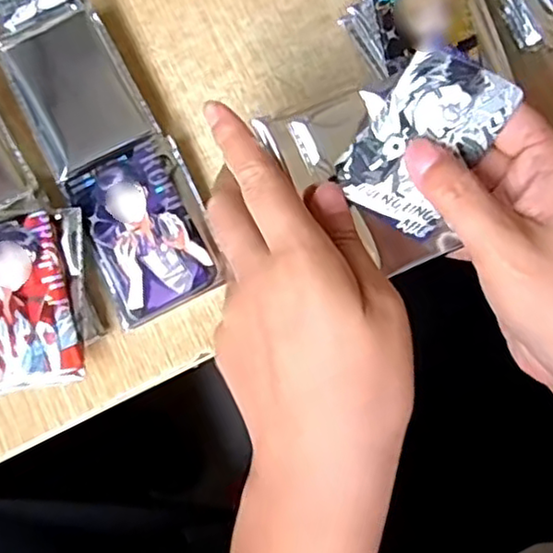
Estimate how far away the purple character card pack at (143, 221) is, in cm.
36.9
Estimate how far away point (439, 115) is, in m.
0.308
